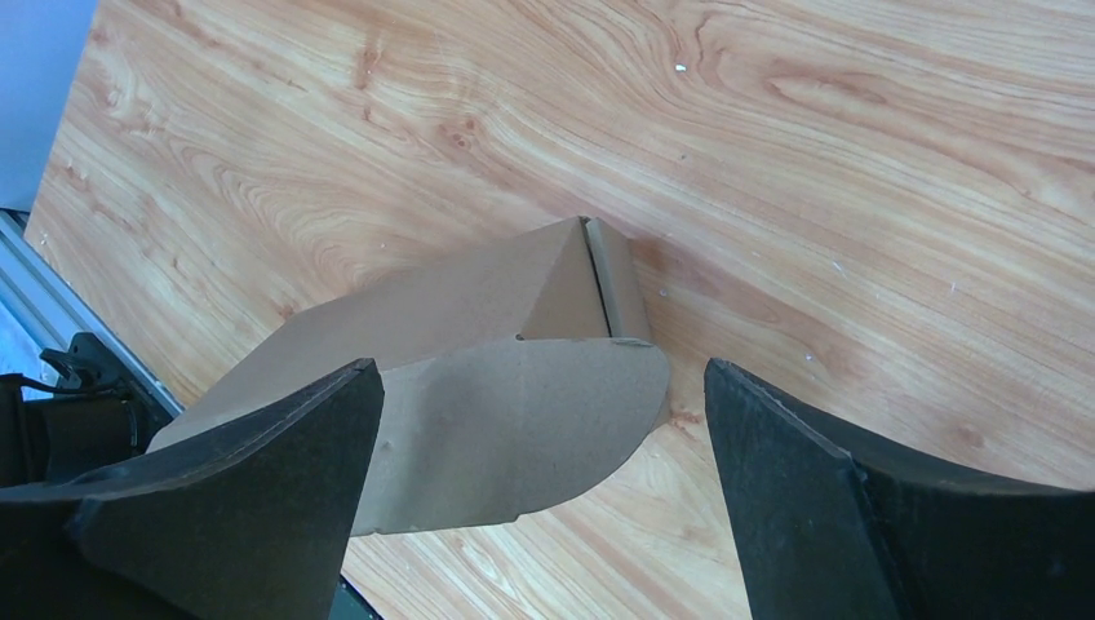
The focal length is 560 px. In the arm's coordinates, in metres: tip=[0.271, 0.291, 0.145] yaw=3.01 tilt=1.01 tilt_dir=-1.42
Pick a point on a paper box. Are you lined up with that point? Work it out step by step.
Paper box: pixel (504, 332)
Spot straight below the gripper: (519, 373)
Offset right in the picture ≈ -0.007 m
Offset up in the picture ≈ 0.011 m
Picture right, in the arm's axes = (cos(yaw), sin(yaw)) = (cos(3.01), sin(3.01)) = (-0.991, 0.131)
Picture up, in the arm's axes = (-sin(yaw), cos(yaw)) = (-0.131, -0.991)
Move = offset right × picture right + offset up × picture up = -0.007 × (-0.991, 0.131) + 0.011 × (-0.131, -0.991) = (0.005, -0.012) m
Target = tip + move = (0.271, 0.291) + (0.005, -0.012) = (0.276, 0.279) m
Distance to move = √(0.005² + (-0.012)²) = 0.013 m
Lined up (within 0.02 m)? 0.013 < 0.02, so yes
